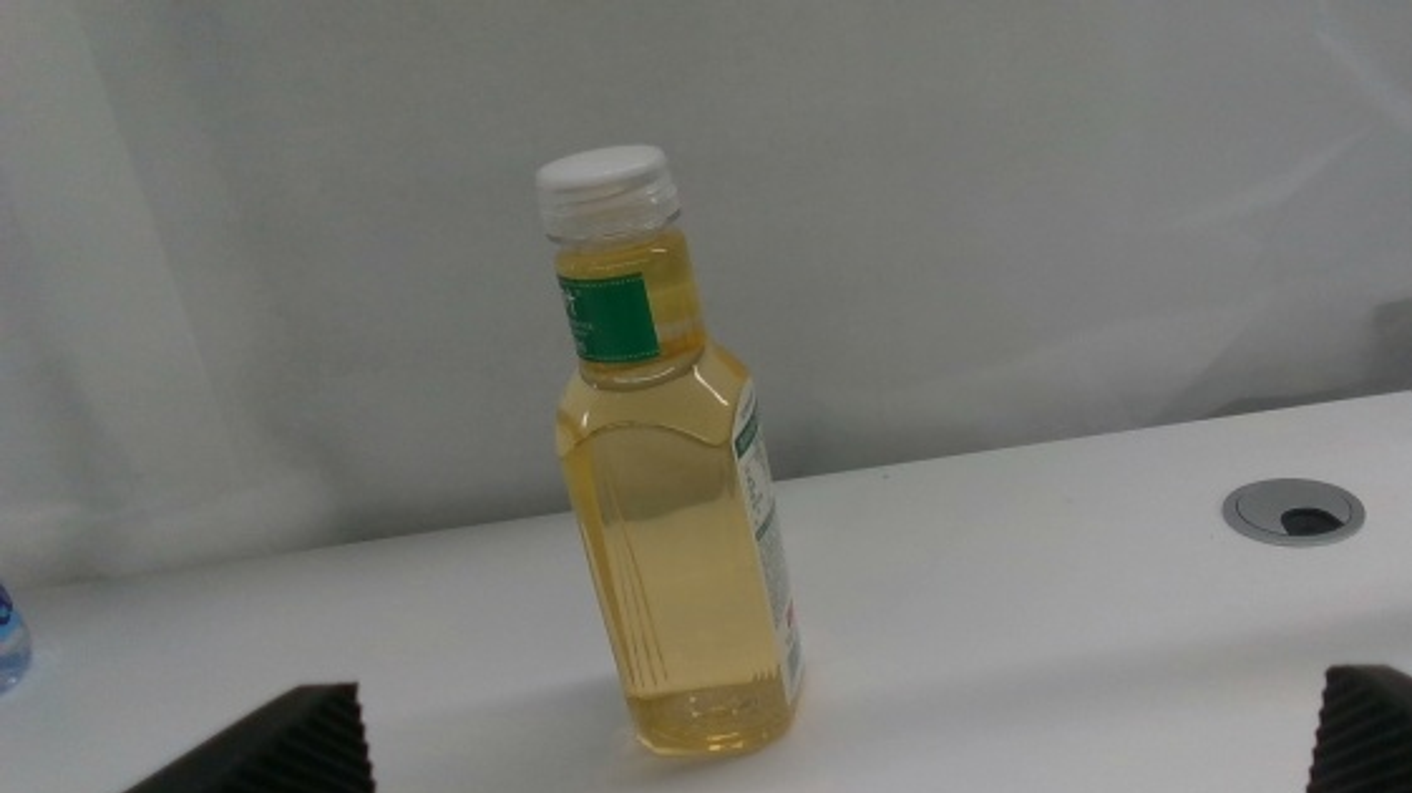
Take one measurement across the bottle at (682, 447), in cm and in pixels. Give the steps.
Real size ~ 6.1 cm
Edges: (564, 471), (759, 432)
Size in the image = sqrt((759 - 564)**2 + (471 - 432)**2) = 199 px
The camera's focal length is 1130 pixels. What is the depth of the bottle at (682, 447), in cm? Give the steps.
Distance = focal length * real size / size in the image = 1130 * 6.1 / 199 = 34.6 cm
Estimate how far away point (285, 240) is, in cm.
53.0
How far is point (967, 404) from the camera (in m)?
0.60
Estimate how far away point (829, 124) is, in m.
0.53
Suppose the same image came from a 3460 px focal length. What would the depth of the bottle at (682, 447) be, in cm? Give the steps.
Distance = focal length * real size / size in the image = 3460 * 6.1 / 199 = 106.1 cm
